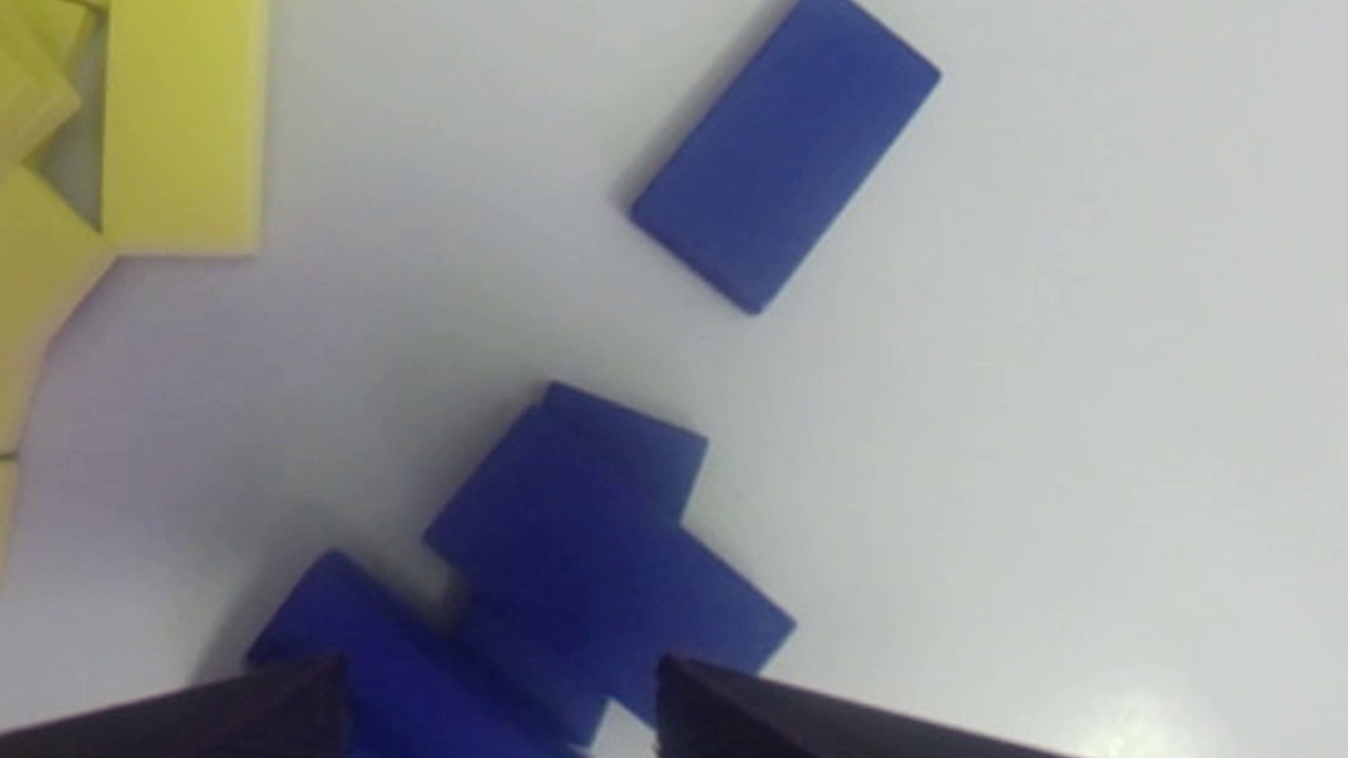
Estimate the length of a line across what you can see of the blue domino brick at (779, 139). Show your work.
Actual span ≈ 2.1 cm
Opposite edges: (722, 94), (850, 196)
Span in pixels = √((850 - 722)² + (196 - 94)²) = 164 px
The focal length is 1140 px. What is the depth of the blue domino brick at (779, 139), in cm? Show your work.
Distance = focal length × actual span / span in pixels = 1140 × 2.1 / 164 = 14.6 cm
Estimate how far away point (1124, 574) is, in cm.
14.1
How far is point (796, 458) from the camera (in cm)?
14.4
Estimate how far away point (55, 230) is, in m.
0.138
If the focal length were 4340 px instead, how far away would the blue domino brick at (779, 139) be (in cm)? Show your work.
Distance = focal length × actual span / span in pixels = 4340 × 2.1 / 164 = 55.6 cm
